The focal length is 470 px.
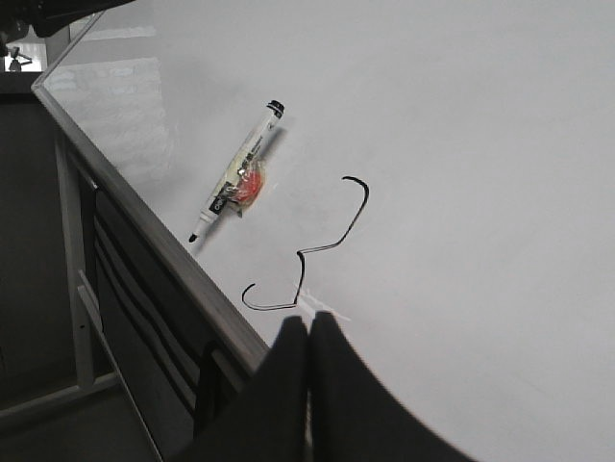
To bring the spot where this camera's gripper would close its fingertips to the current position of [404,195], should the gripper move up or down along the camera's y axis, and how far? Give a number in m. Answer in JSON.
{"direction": "up", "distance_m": 0.049}

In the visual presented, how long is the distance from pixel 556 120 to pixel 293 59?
0.853ft

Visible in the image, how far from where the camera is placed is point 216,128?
477 millimetres

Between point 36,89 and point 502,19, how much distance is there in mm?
742

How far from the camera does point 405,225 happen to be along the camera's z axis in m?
0.32

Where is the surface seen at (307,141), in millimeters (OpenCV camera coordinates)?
(-3, -67, 400)

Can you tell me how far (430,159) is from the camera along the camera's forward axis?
0.33 meters

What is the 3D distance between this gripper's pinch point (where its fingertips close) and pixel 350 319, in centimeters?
19.0

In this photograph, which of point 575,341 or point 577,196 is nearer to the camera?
point 575,341

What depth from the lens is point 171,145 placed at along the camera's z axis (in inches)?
19.91

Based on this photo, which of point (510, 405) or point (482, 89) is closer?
point (510, 405)

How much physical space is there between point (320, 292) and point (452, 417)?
0.11m

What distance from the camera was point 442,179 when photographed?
319 millimetres

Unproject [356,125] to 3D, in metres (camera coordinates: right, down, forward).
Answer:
(0.036, -0.077, 0.382)

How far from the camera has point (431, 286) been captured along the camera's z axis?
11.33 inches

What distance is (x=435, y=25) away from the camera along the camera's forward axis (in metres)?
0.39

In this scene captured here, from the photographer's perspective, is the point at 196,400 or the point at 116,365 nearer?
the point at 196,400

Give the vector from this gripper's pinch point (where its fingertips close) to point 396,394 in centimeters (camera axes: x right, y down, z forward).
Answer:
(4.8, 6.6, 15.1)

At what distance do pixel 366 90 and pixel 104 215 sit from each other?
1.252 ft

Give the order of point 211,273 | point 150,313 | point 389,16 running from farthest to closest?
point 150,313, point 389,16, point 211,273

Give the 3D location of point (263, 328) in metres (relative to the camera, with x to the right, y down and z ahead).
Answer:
(-0.034, 0.076, 0.331)

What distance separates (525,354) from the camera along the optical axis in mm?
247

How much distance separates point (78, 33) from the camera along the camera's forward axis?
0.82 metres

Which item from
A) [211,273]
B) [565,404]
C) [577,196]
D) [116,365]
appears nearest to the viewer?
[565,404]

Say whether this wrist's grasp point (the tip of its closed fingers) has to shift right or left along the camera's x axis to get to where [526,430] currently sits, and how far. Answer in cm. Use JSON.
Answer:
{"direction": "right", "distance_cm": 10.4}

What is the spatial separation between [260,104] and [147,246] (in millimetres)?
179

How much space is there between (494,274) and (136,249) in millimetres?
388
